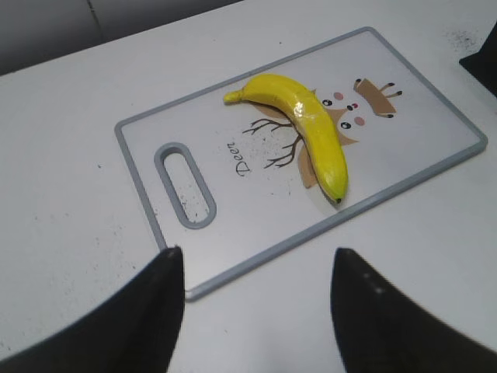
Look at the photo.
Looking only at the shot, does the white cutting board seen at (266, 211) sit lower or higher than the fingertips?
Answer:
In the shot, the white cutting board seen at (266, 211) appears higher than the fingertips.
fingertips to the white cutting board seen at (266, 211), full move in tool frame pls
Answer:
Using the gripper's own axes, the move from the fingertips to the white cutting board seen at (266, 211) is 1.2 cm to the right, 9.9 cm down and 24.9 cm forward.
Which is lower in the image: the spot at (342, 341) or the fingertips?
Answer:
The spot at (342, 341) is lower in the image.
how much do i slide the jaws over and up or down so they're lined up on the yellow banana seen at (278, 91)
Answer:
Go 2.7 cm to the right and 1.0 cm up.
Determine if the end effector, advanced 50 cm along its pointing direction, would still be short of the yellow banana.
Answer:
Nope.
